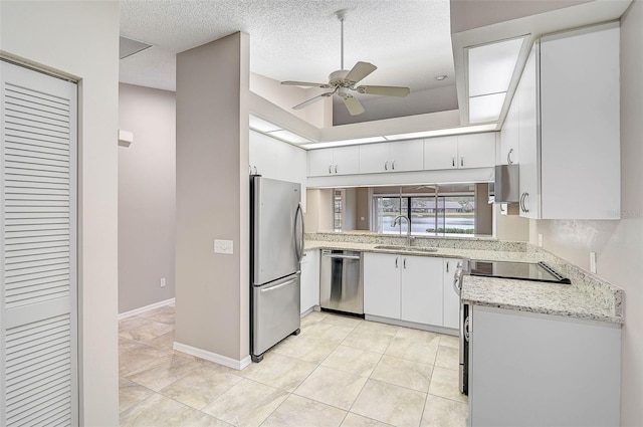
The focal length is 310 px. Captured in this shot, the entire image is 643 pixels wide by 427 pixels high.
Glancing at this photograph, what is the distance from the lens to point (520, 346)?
5.29ft

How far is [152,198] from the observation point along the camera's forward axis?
14.2 feet

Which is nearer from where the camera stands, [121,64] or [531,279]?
[531,279]

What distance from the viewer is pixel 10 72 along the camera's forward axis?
1386 millimetres

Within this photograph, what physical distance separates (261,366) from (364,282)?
160 centimetres

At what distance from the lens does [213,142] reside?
2.87m

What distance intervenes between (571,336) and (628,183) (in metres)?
0.77

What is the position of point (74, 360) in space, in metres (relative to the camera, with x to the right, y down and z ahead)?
(-1.30, 0.77, 1.65)

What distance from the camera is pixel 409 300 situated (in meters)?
3.61

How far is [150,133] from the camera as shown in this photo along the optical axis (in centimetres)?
427

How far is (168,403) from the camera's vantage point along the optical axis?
2238 millimetres

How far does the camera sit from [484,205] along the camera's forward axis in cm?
381

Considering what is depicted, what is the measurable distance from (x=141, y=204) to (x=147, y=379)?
7.91ft

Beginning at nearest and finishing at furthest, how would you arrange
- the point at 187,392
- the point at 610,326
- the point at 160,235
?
the point at 610,326 → the point at 187,392 → the point at 160,235

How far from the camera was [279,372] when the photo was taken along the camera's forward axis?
105 inches

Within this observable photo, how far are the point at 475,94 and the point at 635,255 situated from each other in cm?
155

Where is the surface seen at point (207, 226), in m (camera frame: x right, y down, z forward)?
(-1.06, 0.12, 2.91)

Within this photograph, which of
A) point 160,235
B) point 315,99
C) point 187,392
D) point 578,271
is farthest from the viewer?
point 160,235

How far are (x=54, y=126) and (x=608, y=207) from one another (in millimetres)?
2745

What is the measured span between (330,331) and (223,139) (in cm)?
234

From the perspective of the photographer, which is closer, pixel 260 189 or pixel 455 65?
pixel 455 65

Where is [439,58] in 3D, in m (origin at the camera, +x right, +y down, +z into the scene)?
(1.28, -1.68, 3.39)

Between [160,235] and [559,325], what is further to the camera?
[160,235]
